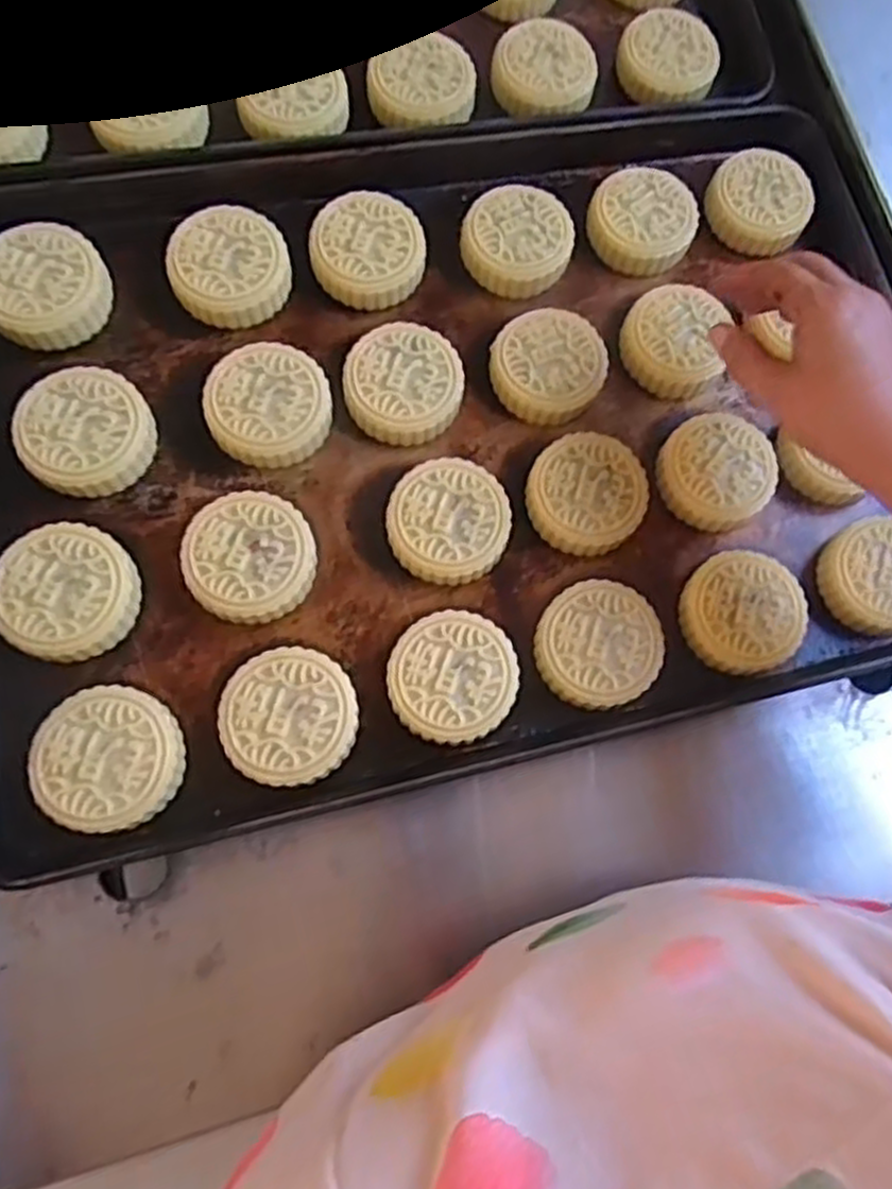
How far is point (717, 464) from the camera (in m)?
0.506
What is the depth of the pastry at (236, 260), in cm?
51.5
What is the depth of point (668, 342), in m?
0.532
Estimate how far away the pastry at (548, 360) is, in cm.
53.0
